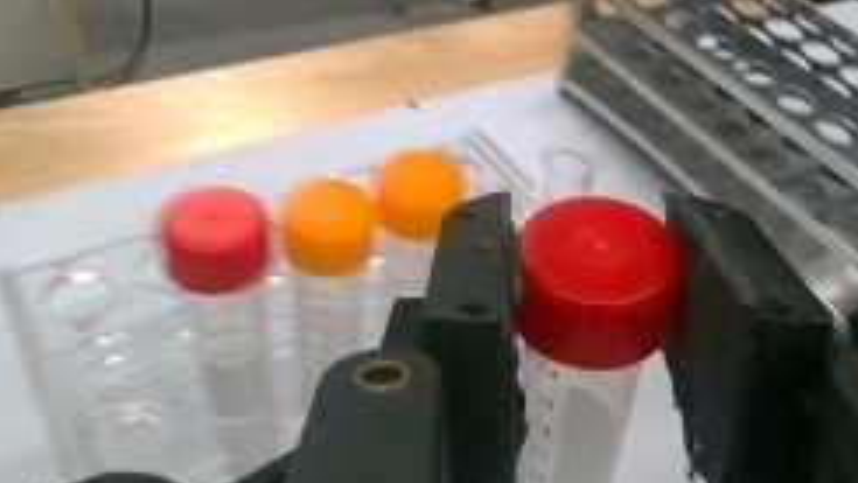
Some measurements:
**Question:** How wide is the orange cap near 421,176, for grasping purposes (millimetres)?
**Answer:** 18 mm

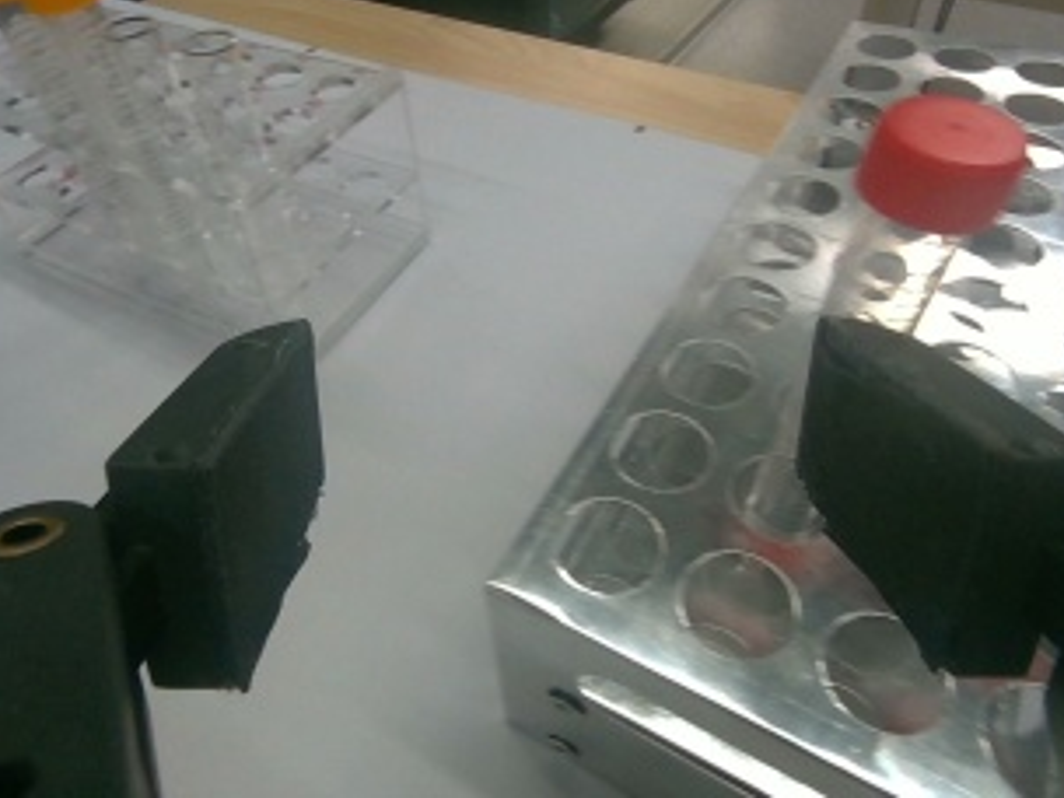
**Question:** How wide is the red cap near 943,166, for grasping purposes (millimetres)?
**Answer:** 20 mm

